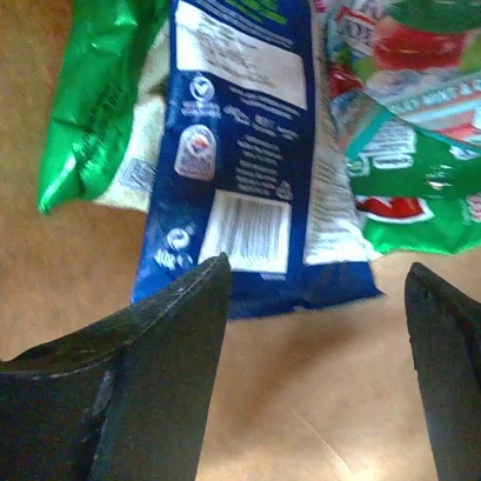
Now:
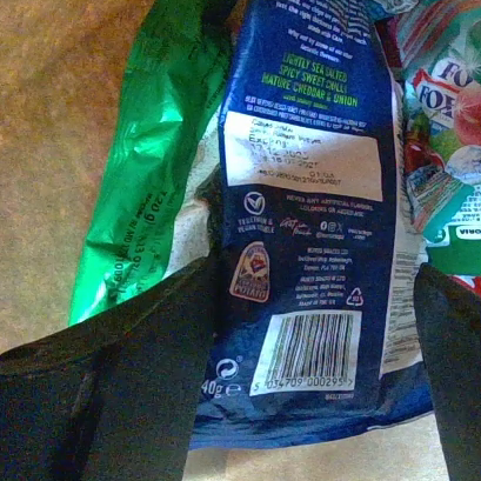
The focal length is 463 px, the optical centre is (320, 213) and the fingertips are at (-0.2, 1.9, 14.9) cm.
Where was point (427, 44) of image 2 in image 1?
out of view
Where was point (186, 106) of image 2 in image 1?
[137, 14]
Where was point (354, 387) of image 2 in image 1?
[285, 271]
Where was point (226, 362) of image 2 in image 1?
[177, 233]
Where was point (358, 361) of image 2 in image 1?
[287, 249]
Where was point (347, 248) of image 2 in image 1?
[278, 145]
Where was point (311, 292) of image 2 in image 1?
[248, 177]
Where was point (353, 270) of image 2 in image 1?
[283, 165]
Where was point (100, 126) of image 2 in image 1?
[56, 33]
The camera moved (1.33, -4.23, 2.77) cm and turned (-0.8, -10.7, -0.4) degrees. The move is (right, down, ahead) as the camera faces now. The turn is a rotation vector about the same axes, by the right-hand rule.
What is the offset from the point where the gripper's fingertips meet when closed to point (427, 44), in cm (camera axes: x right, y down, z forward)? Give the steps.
In image 1: out of view, so can't triangulate
Estimated depth ≈ 17.5 cm
Right of the camera = (x - centre x) · depth / focal length = (427 - 320) · 17.5 / 463 = 4.0 cm
Down from the camera = (y - centre y) · depth / focal length = (44 - 213) · 17.5 / 463 = -6.4 cm
From the fingertips = (right, down, depth) - fingertips = (4.0, -6.4, 17.5) - (-0.2, 1.9, 14.9) = (4.2, -8.3, 2.6) cm
Is that point where the fingertips would close? no
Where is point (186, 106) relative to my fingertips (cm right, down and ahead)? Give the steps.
In image 1: (137, 14)
Lens distortion: small
With the camera's turn undone = (137, 14) rotated by (0.8, 10.7, 0.4) degrees = (232, 16)
Parallax in y = 16 - 106 = -90 px
Pixels from centre = 16 - 213 = -197 px
Depth = (focal length · move down - pixels from centre · move ahead) / parallax = (463 · (-4.23) - (-197) · 2.77) / (-90) = (-1958.49 - (-545.69)) / (-90) = -1412.8 / (-90) = 15.7 cm
Right of the camera = (x - centre x) · depth / focal length = (186 - 320) · 15.7 / 463 = -4.5 cm
Down from the camera = (y - centre y) · depth / focal length = (106 - 213) · 15.7 / 463 = -3.6 cm
From the fingertips = (right, down, depth) - fingertips = (-4.5, -3.6, 15.7) - (-0.2, 1.9, 14.9) = (-4.3, -5.5, 0.8) cm
Is that point where the fingertips would close? no
